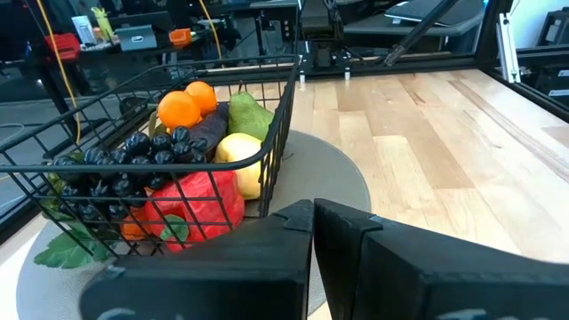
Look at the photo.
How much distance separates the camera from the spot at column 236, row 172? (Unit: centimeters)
30

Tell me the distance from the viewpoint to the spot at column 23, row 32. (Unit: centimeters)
218

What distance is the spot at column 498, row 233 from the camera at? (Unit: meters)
0.27

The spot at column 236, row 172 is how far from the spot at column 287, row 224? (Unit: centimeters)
24

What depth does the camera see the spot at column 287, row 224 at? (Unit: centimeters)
7

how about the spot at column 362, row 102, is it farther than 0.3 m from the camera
yep

